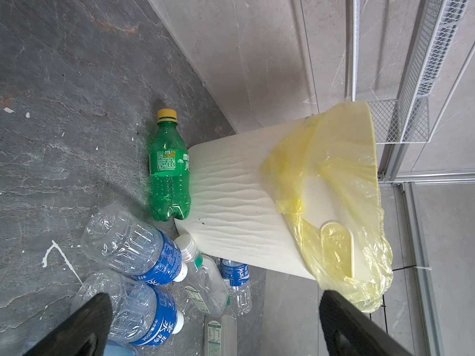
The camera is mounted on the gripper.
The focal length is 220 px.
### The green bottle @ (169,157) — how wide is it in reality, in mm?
Approximately 58 millimetres.

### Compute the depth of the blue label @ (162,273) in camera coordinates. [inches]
It's about 11.1 inches away.

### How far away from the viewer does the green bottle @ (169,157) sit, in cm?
The camera is 31.4 centimetres from the green bottle @ (169,157).

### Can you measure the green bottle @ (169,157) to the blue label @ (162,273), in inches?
Just about 5.9 inches.

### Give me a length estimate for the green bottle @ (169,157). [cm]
close to 15.4 centimetres

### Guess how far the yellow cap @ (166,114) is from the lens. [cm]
33.4 centimetres or so.

